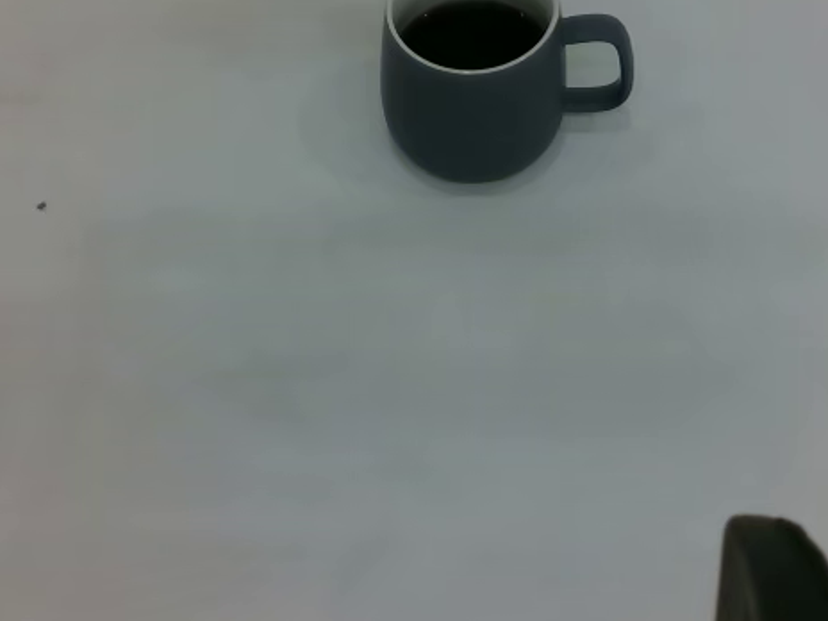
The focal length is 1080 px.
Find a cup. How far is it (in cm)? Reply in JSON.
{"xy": [471, 125], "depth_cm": 51.9}
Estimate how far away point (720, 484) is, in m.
0.482
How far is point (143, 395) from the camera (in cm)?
50.4
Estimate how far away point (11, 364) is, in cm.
51.1
